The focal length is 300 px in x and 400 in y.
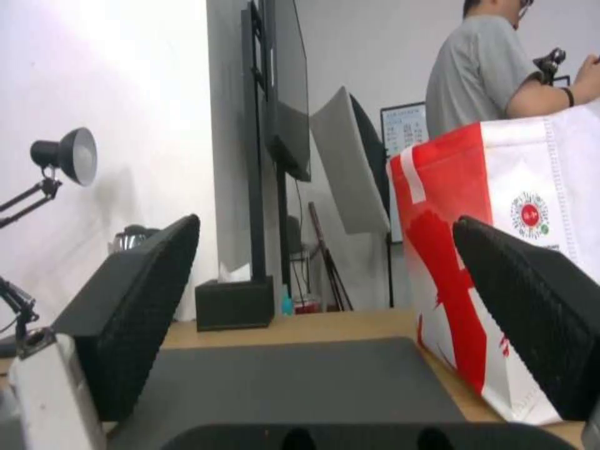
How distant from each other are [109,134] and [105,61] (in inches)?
7.21

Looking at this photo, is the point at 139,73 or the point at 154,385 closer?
the point at 154,385

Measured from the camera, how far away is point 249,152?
107.0cm

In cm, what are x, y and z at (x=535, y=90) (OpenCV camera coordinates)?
(70.1, -30.2, 90.4)

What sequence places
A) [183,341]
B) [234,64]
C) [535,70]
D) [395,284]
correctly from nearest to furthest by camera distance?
[183,341] < [535,70] < [234,64] < [395,284]

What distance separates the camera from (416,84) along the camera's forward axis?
9.727 ft

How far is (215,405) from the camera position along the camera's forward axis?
0.461 m

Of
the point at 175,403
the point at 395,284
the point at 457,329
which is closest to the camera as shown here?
the point at 457,329

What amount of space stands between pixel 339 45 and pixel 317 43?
22.4 centimetres

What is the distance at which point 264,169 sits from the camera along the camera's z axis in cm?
139.4

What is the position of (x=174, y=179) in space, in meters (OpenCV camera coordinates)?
(-0.415, -0.109, 0.975)

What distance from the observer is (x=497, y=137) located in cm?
35.7

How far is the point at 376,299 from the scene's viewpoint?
9.748 ft

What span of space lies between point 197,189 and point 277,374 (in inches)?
23.01

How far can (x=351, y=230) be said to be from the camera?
218.0cm

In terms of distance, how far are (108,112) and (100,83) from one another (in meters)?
0.080

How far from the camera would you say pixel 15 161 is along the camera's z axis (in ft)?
3.413

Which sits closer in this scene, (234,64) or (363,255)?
(234,64)

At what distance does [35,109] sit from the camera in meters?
1.032

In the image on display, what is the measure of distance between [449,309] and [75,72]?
123.9cm

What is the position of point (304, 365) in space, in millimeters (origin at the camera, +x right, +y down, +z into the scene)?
(4, 202, 573)

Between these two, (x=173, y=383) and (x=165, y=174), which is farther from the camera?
(x=165, y=174)

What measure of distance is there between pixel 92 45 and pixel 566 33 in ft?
11.650
